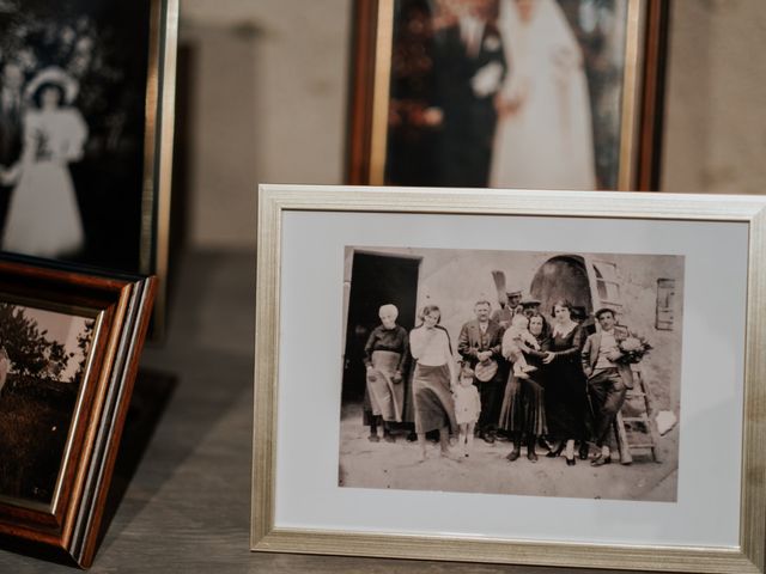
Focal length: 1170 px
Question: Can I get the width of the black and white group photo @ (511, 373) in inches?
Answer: Approximately 6.7 inches.

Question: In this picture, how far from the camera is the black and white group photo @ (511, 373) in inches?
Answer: Approximately 23.4 inches.

